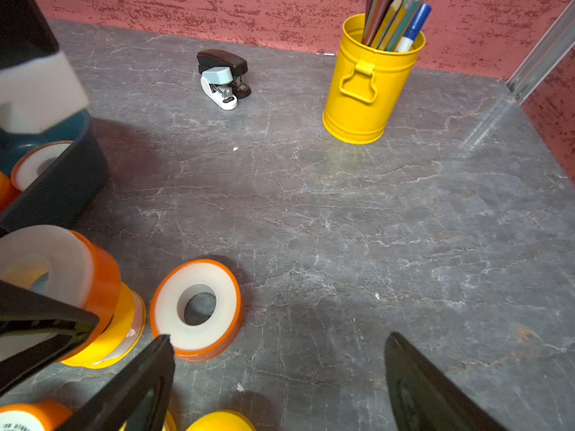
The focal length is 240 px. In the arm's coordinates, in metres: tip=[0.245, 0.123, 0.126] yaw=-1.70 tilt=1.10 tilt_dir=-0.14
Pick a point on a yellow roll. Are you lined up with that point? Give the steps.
Yellow roll: pixel (114, 335)
Going straight down, the gripper lands at: (274, 375)
Gap right in the picture ≈ -0.113 m
Gap up in the picture ≈ 0.019 m
Picture right, in the arm's axes = (cos(yaw), sin(yaw)) = (cos(-1.70), sin(-1.70)) = (-0.129, -0.992)
Picture up, in the arm's axes = (-sin(yaw), cos(yaw)) = (0.992, -0.129)
Move = gap right × picture right + gap up × picture up = -0.113 × (-0.129, -0.992) + 0.019 × (0.992, -0.129) = (0.033, 0.110) m
New position = tip + move = (0.245, 0.123) + (0.033, 0.110) = (0.278, 0.233) m
Length of the move = √(0.033² + 0.110²) = 0.115 m
Lined up (within 0.02 m)? 0.115 ≥ 0.02, so no
